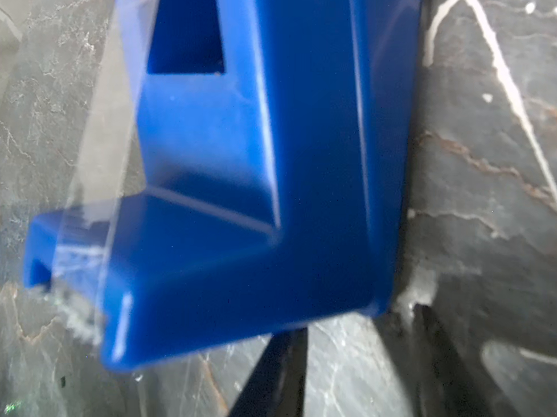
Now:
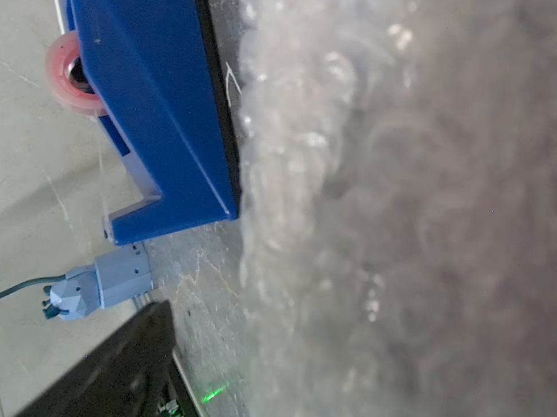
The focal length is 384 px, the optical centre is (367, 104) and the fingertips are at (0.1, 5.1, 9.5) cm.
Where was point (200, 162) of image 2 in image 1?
[367, 166]
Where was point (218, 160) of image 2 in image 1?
[391, 180]
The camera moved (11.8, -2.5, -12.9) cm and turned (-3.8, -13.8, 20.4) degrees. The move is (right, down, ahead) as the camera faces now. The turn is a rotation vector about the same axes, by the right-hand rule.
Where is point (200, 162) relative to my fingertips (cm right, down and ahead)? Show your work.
Same point in image 1: (367, 166)
Lens distortion: small
Corrected for the turn = (367, 166) rotated by (3.8, 13.8, -20.4) degrees = (477, 122)
Parallax in x = 477 - 200 = 277 px
Pixels from centre = 477 - 367 = 110 px
Depth = (focal length × move right - pixels from centre × move ahead) / parallax = (384 × 11.8 - 110 × (-12.9)) / 277 = (4531.2 - (-1419)) / 277 = 5950.2 / 277 = 21.5 cm
Right of the camera ≈ -9.3 cm
Down from the camera ≈ 3.0 cm
Offset = (right, down, depth) - fingertips = (-9.3, 3.0, 21.5) - (0.1, 5.1, 9.5) = (-9.4, -2.1, 12.0) cm
Would closing now pinch that exact spot? no
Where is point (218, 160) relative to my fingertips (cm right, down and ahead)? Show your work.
Same point in image 1: (391, 180)
Lens distortion: small
Corrected for the turn = (391, 180) rotated by (3.8, 13.8, -20.4) degrees = (507, 127)
Parallax in x = 507 - 218 = 289 px
Pixels from centre = 507 - 367 = 140 px
Depth = (focal length × move right - pixels from centre × move ahead) / parallax = (384 × 11.8 - 140 × (-12.9)) / 289 = (4531.2 - (-1806)) / 289 = 6337.2 / 289 = 21.9 cm
Right of the camera ≈ -8.5 cm
Down from the camera ≈ 3.0 cm
Offset = (right, down, depth) - fingertips = (-8.5, 3.0, 21.9) - (0.1, 5.1, 9.5) = (-8.6, -2.1, 12.4) cm
Would closing now pinch that exact spot? no
